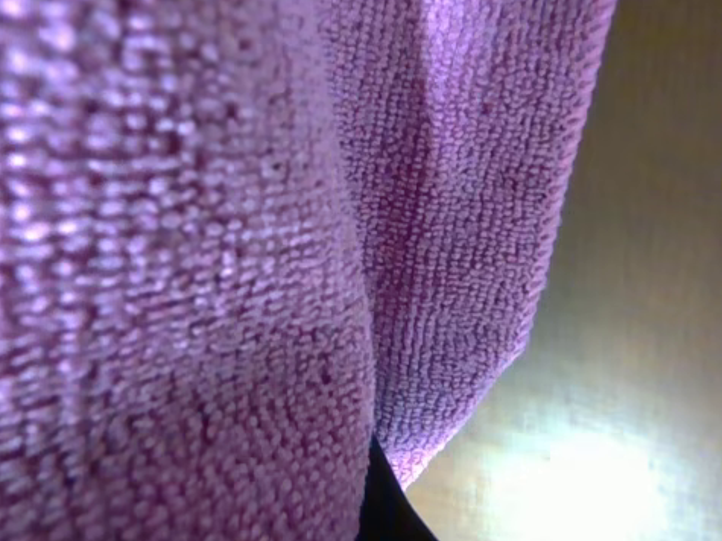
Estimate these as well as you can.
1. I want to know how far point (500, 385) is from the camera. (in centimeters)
11.7
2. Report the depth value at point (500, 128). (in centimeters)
8.6
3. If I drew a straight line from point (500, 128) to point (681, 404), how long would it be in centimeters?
9.5
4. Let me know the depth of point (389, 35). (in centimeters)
7.7
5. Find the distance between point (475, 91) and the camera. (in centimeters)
8.2
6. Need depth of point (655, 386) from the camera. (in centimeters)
12.7
